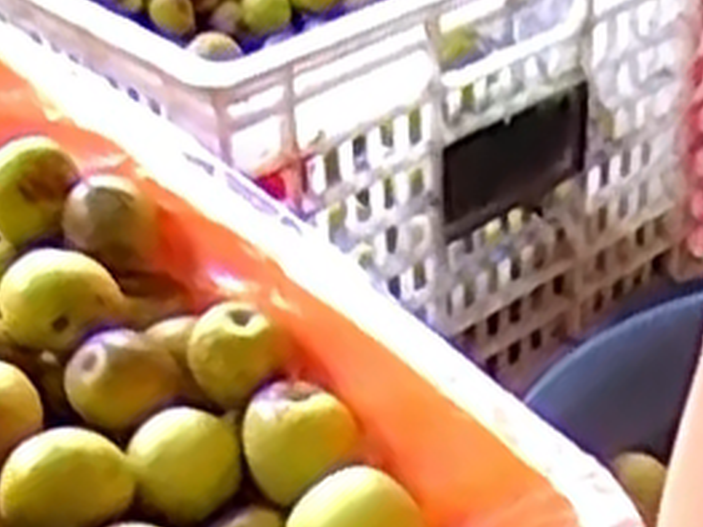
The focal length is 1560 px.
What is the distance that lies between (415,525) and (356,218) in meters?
0.29

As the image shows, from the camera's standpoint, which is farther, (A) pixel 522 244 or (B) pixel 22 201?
(A) pixel 522 244

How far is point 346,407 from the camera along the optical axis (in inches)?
20.89

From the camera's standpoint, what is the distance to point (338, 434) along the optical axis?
20.85 inches

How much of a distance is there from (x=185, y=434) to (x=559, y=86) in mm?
371

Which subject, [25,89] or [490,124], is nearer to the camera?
[25,89]

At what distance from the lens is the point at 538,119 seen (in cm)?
82.3

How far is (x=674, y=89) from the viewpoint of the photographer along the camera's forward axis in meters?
0.89

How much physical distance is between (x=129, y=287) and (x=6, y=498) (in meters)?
0.12

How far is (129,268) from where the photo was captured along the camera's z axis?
1.962ft

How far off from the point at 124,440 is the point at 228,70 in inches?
7.52

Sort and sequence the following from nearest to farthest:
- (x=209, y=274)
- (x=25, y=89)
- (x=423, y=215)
(x=209, y=274)
(x=25, y=89)
(x=423, y=215)

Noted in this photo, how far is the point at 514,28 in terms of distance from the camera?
30.56 inches

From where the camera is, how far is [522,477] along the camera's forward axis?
46.4cm

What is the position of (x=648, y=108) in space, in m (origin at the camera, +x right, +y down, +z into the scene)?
(0.170, -0.089, 0.886)

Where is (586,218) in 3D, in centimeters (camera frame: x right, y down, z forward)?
(13.4, -2.6, 88.8)

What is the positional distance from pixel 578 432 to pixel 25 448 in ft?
0.94

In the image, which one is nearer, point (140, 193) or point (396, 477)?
point (396, 477)

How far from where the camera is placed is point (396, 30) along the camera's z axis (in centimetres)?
71.9

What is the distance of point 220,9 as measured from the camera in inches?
42.70

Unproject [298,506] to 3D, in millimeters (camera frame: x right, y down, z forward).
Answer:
(-17, 77, 500)

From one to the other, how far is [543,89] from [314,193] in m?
0.15

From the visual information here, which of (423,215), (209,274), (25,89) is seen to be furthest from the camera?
(423,215)
